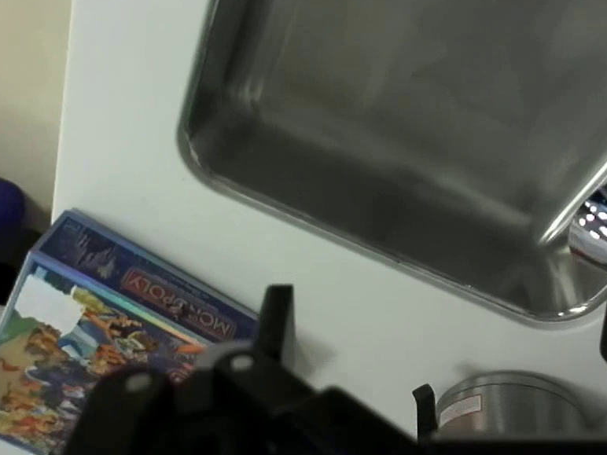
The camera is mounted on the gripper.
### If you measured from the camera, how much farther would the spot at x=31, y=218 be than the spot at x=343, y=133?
128.1 cm

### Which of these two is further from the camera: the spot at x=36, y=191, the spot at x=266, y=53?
the spot at x=36, y=191

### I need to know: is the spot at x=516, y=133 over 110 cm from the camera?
no

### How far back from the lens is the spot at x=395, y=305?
57.1 cm

